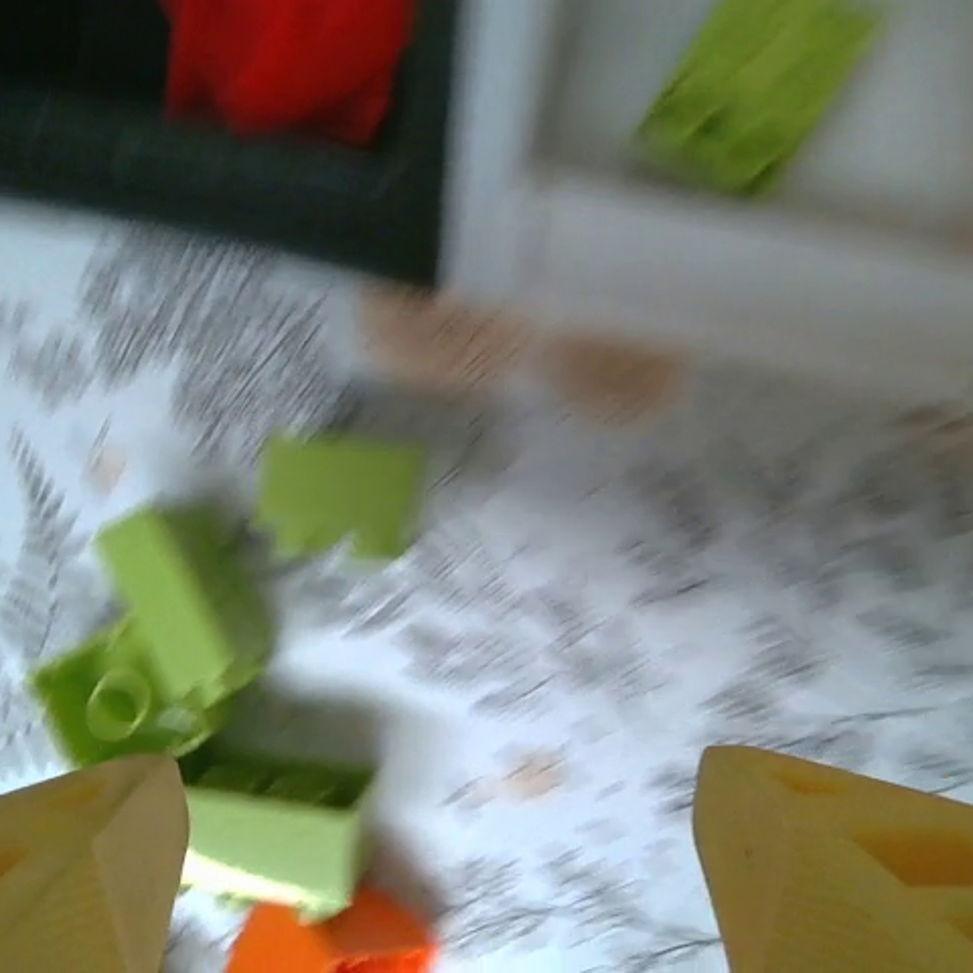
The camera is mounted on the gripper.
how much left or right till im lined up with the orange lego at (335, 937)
21 mm left.
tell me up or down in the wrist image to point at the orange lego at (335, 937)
Down.
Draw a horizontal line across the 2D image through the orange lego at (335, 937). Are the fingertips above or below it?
Above.
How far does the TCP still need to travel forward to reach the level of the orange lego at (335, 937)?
40 mm.
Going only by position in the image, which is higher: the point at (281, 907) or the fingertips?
The fingertips.
